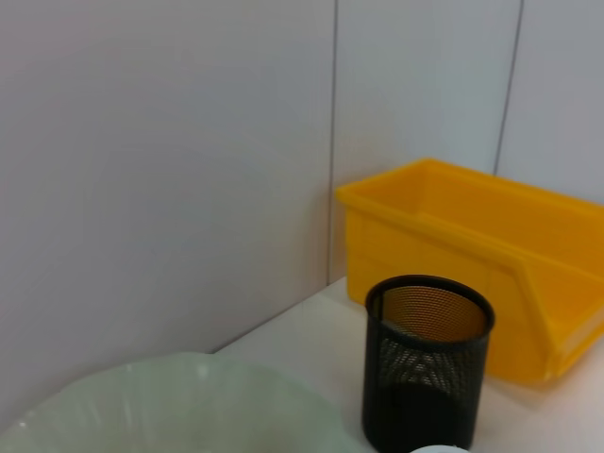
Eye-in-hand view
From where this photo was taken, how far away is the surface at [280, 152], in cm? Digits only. 48.9
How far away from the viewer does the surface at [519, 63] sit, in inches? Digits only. 31.2
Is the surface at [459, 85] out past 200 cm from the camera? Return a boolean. False
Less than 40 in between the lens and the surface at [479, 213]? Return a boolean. True
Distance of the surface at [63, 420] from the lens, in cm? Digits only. 35.7
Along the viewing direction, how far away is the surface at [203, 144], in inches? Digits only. 16.7
